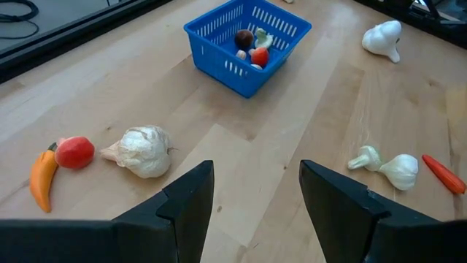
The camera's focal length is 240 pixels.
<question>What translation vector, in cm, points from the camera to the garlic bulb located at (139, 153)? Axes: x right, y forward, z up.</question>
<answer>(-7.6, 18.7, -1.5)</answer>
